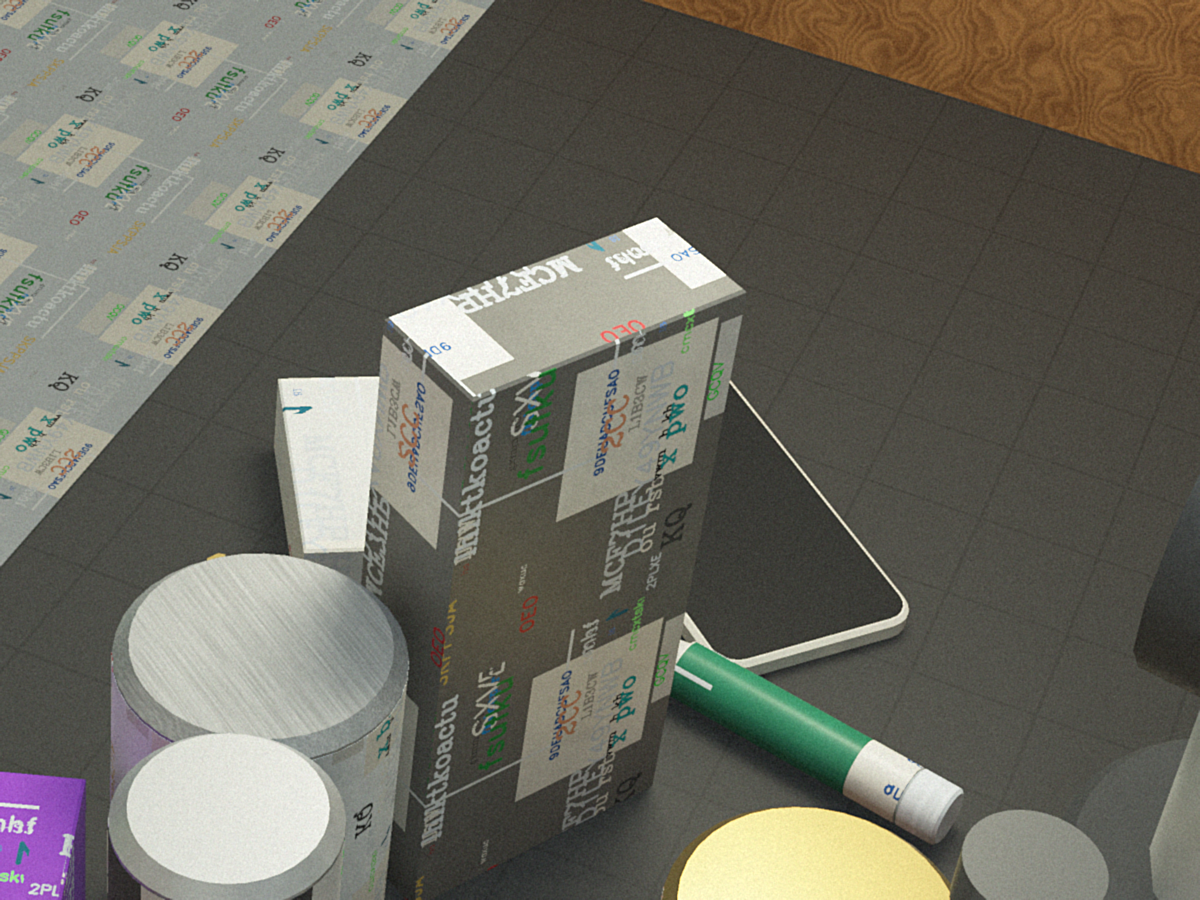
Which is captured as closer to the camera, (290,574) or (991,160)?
(290,574)

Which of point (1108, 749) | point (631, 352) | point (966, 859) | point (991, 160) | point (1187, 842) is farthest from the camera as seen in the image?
point (991, 160)

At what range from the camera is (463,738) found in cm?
75.5

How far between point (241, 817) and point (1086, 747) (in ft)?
1.091

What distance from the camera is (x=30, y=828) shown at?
69.7 centimetres

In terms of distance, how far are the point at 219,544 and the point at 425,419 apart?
21.9 centimetres

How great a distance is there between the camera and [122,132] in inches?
85.95

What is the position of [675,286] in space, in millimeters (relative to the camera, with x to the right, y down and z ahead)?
(19, -41, 715)

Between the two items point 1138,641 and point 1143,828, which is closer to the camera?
point 1138,641

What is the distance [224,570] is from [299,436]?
0.170m

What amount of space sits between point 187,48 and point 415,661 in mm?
1616

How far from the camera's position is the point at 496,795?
78.2cm

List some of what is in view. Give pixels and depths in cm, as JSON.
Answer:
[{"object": "marker", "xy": [815, 743], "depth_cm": 83.6}]

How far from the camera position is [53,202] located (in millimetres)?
2104

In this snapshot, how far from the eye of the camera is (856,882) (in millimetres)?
770

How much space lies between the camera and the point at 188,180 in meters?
2.145

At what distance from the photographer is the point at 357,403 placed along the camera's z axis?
907 millimetres

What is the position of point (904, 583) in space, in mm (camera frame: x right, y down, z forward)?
(99, 43, 918)
